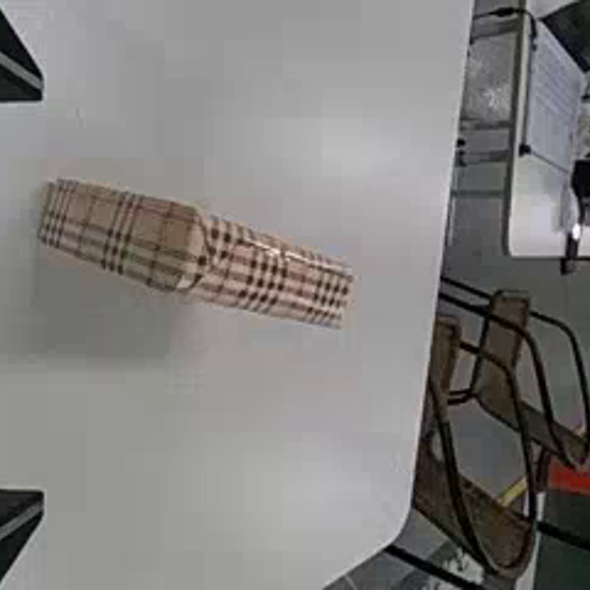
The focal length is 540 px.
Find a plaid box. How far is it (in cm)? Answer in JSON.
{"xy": [148, 239], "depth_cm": 18.8}
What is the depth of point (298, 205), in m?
0.38
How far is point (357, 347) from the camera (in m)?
0.46
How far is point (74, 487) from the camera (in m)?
0.27
